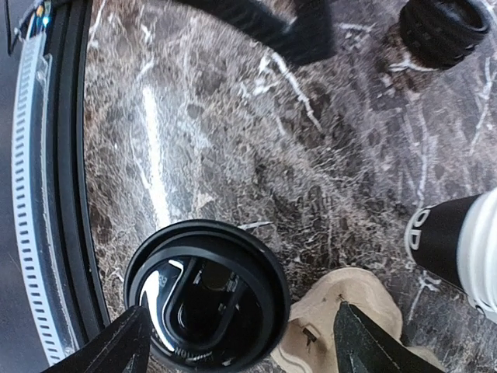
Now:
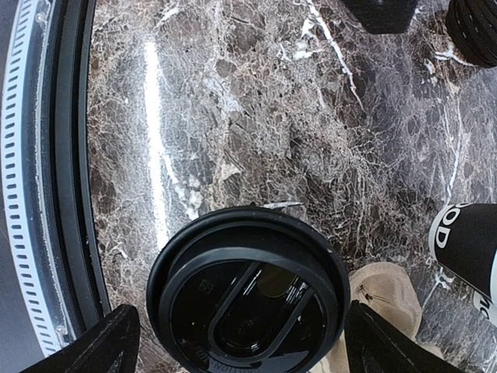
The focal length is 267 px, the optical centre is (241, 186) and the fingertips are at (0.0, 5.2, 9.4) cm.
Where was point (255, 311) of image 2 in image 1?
[203, 303]
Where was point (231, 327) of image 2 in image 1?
[185, 315]
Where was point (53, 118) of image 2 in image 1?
[56, 164]
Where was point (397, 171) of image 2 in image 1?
[361, 183]
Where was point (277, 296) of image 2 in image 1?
[219, 289]
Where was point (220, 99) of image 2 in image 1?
[192, 138]
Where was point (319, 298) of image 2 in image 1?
[249, 287]
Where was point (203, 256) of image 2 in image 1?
[156, 255]
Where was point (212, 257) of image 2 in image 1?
[163, 255]
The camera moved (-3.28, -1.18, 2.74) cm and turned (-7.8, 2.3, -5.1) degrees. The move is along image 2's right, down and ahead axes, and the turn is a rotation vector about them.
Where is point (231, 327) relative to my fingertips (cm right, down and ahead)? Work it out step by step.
In image 1: (185, 315)
Lens distortion: too large to triangulate
Estimated depth ≈ 9.2 cm
Right of the camera ≈ -0.4 cm
Down from the camera ≈ 5.4 cm
From the fingertips = (right, down, depth) - fingertips = (-0.4, 5.4, 9.2) - (0.0, 5.2, 9.4) = (-0.4, 0.2, -0.2) cm
Between the fingers? yes
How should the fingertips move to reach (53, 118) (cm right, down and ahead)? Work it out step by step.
In image 1: (56, 164)
Lens distortion: too large to triangulate
Estimated depth ≈ 20.7 cm
Right of the camera ≈ -18.0 cm
Down from the camera ≈ -6.6 cm
From the fingertips = (right, down, depth) - fingertips = (-18.0, -6.6, 20.7) - (0.0, 5.2, 9.4) = (-18.0, -11.8, 11.3) cm
Between the fingers? no
